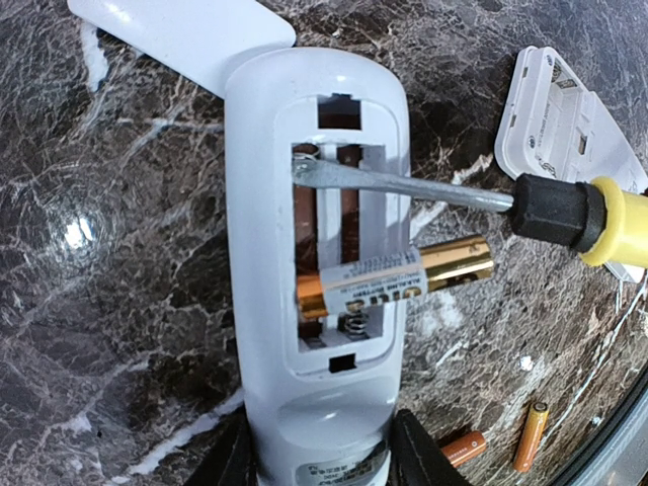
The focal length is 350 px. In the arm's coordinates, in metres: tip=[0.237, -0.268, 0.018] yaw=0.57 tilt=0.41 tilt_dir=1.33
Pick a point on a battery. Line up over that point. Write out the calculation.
Battery: pixel (537, 419)
Spot straight below the gripper: (323, 428)
Gap right in the image ~ 0.110 m
Gap up in the image ~ -0.038 m, after correcting for the viewing angle (in raw pixels, the point is above the landing spot)
Image right, in the arm's axes = (cos(yaw), sin(yaw)) = (cos(0.57), sin(0.57)) = (0.842, 0.540)
Image up, in the arm's axes = (-sin(yaw), cos(yaw)) = (-0.540, 0.842)
Move = gap right * image right + gap up * image up = 0.110 * (0.842, 0.540) + (-0.038) * (-0.540, 0.842) = (0.113, 0.027) m
Goal = tip + move = (0.237, -0.268) + (0.113, 0.027) = (0.350, -0.241) m
Distance to move = sqrt(0.113**2 + 0.027**2) = 0.116 m
Lined up before moving (within 0.02 m)? 0.116 >= 0.02, so no
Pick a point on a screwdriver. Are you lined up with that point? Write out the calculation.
Screwdriver: pixel (599, 220)
Spot straight below the gripper: (323, 428)
Gap right in the image ~ 0.042 m
Gap up in the image ~ 0.063 m
Image right, in the arm's axes = (cos(yaw), sin(yaw)) = (cos(0.57), sin(0.57)) = (0.842, 0.540)
Image up, in the arm's axes = (-sin(yaw), cos(yaw)) = (-0.540, 0.842)
Move = gap right * image right + gap up * image up = 0.042 * (0.842, 0.540) + 0.063 * (-0.540, 0.842) = (0.001, 0.076) m
Goal = tip + move = (0.237, -0.268) + (0.001, 0.076) = (0.238, -0.192) m
Distance to move = sqrt(0.001**2 + 0.076**2) = 0.076 m
Lined up (within 0.02 m)? 0.076 >= 0.02, so no
